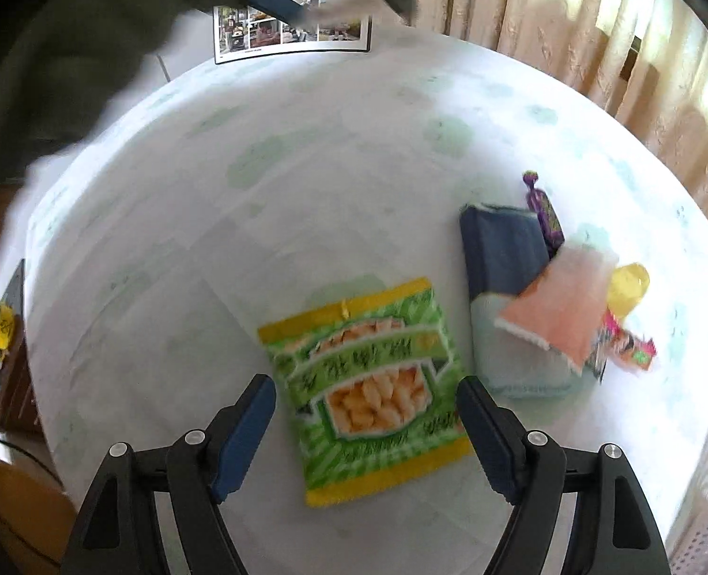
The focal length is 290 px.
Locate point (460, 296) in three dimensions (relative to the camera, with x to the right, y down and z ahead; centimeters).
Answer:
(5.7, 0.4, 14.9)

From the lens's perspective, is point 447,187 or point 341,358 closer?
point 341,358

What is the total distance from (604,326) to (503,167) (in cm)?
14.5

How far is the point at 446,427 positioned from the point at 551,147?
278mm

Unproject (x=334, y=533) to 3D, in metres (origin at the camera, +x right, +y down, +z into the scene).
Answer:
(-0.010, 0.112, 0.098)

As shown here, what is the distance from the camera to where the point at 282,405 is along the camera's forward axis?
0.128 meters

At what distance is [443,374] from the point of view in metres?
0.119

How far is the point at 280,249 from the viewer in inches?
6.60

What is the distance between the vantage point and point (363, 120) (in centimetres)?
23.1

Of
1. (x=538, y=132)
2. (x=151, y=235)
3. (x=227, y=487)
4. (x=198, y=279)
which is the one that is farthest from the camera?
(x=538, y=132)

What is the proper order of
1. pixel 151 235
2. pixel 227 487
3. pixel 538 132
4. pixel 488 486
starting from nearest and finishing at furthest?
1. pixel 227 487
2. pixel 488 486
3. pixel 151 235
4. pixel 538 132

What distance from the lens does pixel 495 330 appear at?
0.128 meters

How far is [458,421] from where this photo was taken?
0.111 m

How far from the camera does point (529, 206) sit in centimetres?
17.6

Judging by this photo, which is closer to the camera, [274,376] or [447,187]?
[274,376]

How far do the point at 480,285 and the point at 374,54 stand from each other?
1.288 feet

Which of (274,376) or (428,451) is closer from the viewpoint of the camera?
(428,451)

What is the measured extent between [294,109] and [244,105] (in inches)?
2.80

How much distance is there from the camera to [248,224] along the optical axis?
0.179 metres

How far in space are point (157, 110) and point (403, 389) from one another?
0.486 meters

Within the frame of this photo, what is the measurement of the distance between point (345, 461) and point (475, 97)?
356mm

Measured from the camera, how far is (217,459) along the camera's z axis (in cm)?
6.2

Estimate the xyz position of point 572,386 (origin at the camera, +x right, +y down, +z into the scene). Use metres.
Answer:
(0.121, 0.054, 0.121)
